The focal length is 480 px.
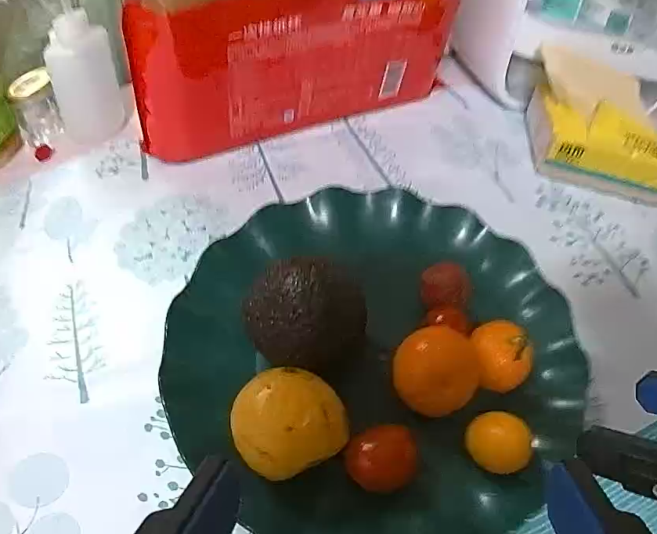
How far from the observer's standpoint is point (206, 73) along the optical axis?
12.60 inches

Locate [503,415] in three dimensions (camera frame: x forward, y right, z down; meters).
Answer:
(0.221, 0.087, 0.073)

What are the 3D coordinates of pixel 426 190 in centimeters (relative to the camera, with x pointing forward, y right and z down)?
(37.4, 7.6, -6.1)

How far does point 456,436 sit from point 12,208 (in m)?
0.402

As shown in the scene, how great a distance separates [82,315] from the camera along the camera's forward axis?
29.5 centimetres

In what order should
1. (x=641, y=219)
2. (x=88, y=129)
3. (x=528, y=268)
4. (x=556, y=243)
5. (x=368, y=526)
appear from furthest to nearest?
(x=88, y=129) > (x=641, y=219) > (x=556, y=243) > (x=528, y=268) > (x=368, y=526)

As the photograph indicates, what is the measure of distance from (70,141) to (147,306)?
242 millimetres

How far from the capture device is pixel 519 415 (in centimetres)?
24.7

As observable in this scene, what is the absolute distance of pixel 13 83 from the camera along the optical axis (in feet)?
1.263

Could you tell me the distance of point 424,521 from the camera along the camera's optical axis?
20.9cm

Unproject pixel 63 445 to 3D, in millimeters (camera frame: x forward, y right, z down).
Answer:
(237, -159, 96)

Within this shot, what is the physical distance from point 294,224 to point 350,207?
4.1cm

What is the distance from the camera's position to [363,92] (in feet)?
1.355

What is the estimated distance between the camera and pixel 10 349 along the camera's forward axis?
0.276 meters

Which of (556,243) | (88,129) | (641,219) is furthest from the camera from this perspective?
(88,129)

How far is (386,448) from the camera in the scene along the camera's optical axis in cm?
21.3

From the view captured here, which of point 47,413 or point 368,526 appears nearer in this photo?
point 368,526

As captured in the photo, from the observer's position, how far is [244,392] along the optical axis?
0.213 m

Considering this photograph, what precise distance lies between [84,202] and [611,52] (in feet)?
1.638

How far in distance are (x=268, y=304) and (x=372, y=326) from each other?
0.077m

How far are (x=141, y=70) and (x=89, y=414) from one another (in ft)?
0.765

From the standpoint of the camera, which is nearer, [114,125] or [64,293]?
[64,293]

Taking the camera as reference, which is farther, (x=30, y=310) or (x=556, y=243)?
(x=556, y=243)
